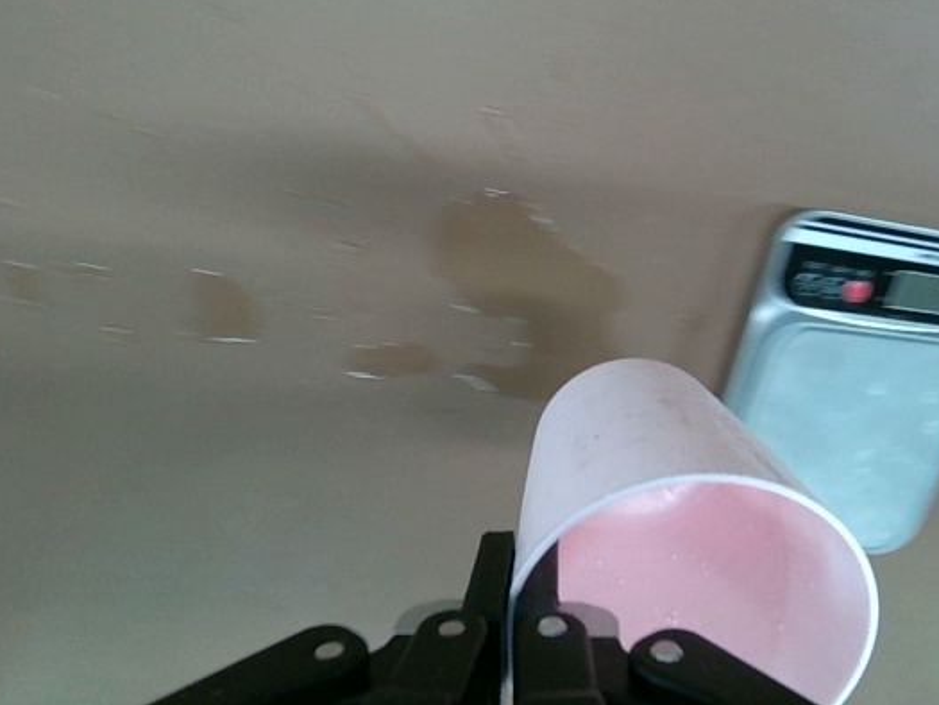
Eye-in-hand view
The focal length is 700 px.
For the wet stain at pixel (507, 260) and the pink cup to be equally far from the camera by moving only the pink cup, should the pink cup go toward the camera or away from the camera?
Away from the camera

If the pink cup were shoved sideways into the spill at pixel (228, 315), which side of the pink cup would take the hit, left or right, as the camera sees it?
Left

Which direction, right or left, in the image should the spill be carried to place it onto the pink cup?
Right

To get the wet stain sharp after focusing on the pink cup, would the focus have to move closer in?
No

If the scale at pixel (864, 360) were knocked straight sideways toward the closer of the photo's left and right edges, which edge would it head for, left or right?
Right

